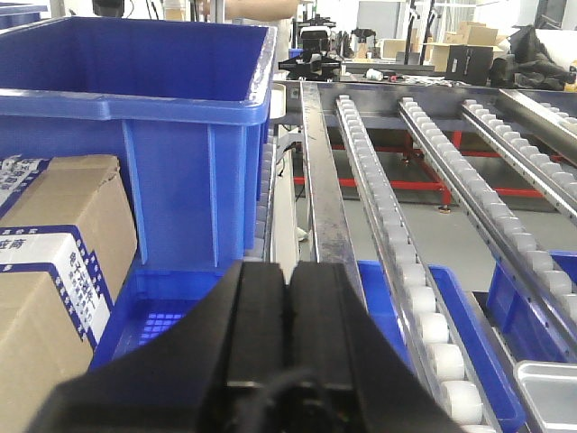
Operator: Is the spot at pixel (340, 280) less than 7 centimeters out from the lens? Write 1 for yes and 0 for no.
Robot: 0
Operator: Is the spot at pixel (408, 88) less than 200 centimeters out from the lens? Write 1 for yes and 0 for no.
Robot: 1
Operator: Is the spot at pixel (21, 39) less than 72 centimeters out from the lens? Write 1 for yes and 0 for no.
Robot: 1
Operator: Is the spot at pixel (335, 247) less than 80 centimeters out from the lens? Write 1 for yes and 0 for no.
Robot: 1
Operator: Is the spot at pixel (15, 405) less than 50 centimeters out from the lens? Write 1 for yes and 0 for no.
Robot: 1
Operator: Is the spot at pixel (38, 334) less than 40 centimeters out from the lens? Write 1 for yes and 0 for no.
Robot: 1
